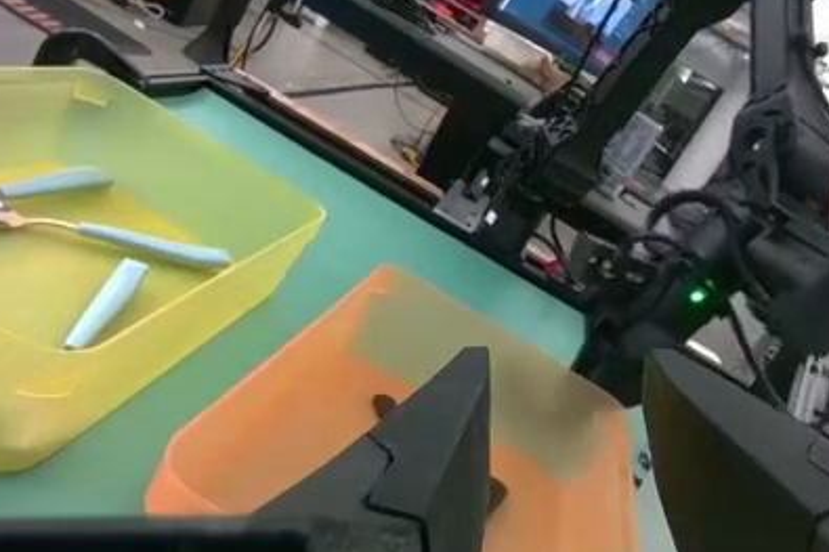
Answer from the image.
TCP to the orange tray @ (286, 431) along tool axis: 0.216 m.
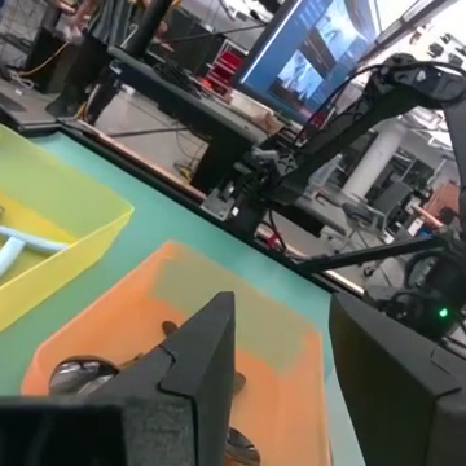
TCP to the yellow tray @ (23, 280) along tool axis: 0.168 m.
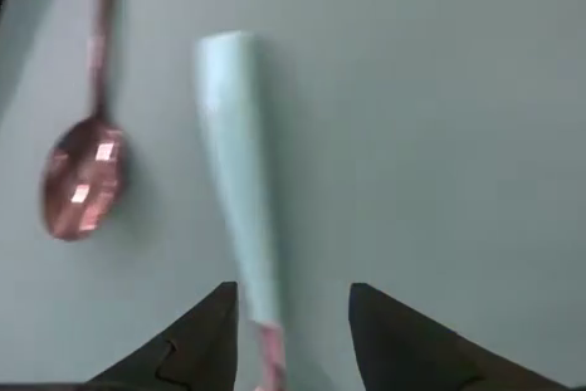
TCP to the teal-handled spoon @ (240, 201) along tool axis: 0.073 m.
